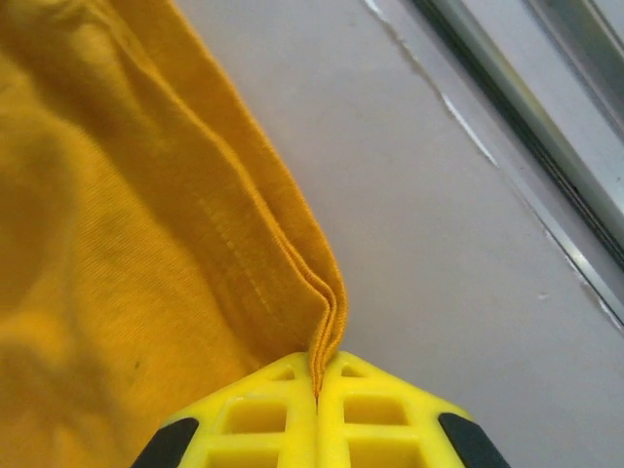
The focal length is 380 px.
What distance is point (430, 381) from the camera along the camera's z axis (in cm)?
10.6

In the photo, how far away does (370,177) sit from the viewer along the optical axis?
9.2cm

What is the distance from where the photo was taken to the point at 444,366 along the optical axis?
10.4 centimetres

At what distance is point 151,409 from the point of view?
0.329 ft

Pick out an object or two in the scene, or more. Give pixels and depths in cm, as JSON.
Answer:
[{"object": "cloth", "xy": [128, 245], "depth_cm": 9.5}]

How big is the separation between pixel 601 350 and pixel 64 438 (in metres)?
0.149

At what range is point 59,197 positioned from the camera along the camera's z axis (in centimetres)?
9.3

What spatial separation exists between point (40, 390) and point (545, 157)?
0.143 meters

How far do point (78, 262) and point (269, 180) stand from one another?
0.052 metres

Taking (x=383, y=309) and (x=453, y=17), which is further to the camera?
(x=383, y=309)

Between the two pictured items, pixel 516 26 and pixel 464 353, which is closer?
pixel 516 26

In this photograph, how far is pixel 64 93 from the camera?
88 millimetres

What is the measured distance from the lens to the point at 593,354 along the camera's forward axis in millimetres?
99

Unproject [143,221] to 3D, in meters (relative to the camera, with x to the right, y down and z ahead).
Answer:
(-0.042, -0.003, 0.095)

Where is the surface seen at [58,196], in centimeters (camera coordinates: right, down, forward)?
(-6.2, -0.9, 9.3)

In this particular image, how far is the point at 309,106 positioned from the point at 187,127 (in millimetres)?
28

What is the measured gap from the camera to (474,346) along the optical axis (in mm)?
101
